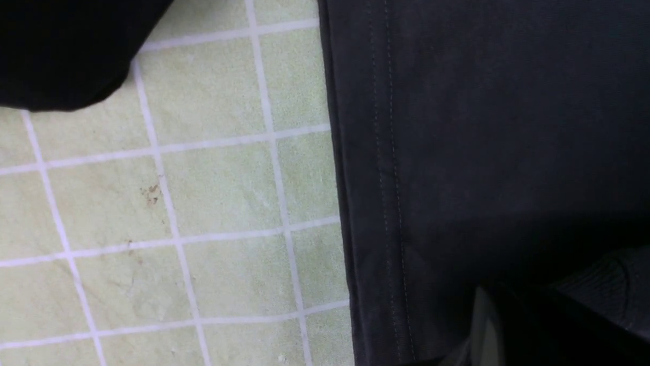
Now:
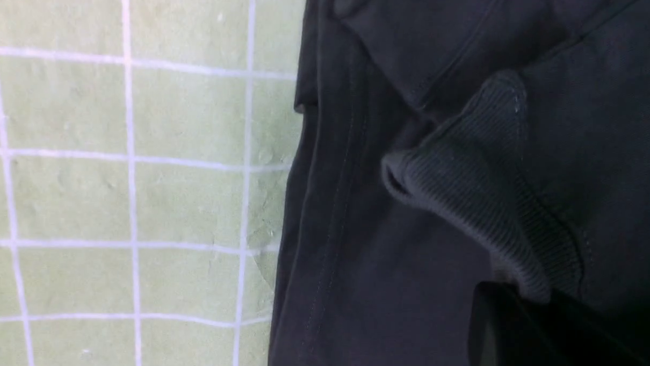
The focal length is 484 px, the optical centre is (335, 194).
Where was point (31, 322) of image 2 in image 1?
out of view
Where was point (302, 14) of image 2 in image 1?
[350, 331]
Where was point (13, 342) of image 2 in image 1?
out of view
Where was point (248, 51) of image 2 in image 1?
out of view
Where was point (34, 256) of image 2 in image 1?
out of view
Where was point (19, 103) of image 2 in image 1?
out of view
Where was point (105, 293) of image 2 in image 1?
out of view
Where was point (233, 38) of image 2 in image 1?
[296, 362]
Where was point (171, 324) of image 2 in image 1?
out of view
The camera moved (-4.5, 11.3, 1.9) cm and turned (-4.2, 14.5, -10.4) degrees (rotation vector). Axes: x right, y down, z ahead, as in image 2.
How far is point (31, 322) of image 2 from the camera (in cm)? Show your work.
In image 1: out of view, so can't triangulate
Depth by eye ≈ 22.4 cm
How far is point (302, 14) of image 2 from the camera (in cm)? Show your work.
In image 1: (350, 331)
Lens distortion: small
Corrected for the turn = (350, 331) rotated by (4.2, -14.5, 10.4) degrees = (205, 286)
Disparity in y = 286 - 14 = 272 px
Pixels from centre = 286 - 194 = 92 px
Depth = (focal length · move down - pixels from centre · move ahead) / disparity = (484 · 11.3 - 92 · 1.9) / 272 = (5469.2 - 174.8) / 272 = 5294.4 / 272 = 19.5 cm
